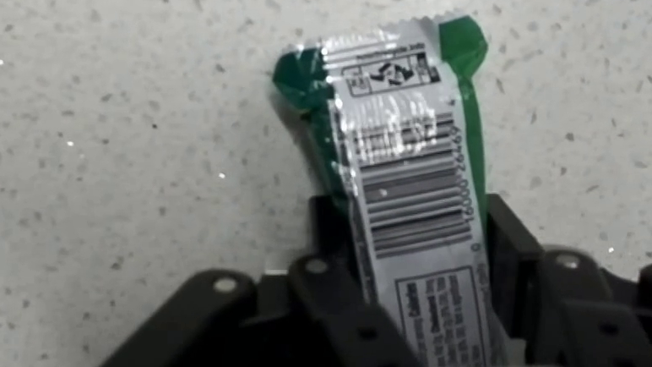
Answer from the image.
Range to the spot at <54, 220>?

6.5 inches

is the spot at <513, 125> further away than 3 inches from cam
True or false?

true

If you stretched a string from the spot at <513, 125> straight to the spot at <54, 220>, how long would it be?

5.1 inches

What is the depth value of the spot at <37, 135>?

6.4 inches

